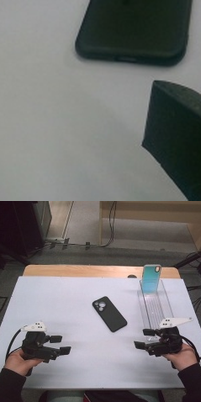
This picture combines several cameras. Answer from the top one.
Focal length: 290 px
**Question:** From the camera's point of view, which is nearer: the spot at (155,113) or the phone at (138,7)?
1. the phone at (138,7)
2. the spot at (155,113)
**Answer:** 2. the spot at (155,113)

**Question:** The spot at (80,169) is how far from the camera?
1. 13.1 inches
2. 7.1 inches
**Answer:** 2. 7.1 inches

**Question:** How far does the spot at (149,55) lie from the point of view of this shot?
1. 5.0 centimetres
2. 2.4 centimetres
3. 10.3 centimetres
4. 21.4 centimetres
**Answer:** 4. 21.4 centimetres

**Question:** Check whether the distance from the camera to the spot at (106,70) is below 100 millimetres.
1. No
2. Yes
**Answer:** 1. No

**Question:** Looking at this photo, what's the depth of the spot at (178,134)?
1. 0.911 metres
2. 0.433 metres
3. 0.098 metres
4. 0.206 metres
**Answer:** 3. 0.098 metres

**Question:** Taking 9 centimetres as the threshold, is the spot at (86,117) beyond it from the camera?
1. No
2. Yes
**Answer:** 2. Yes

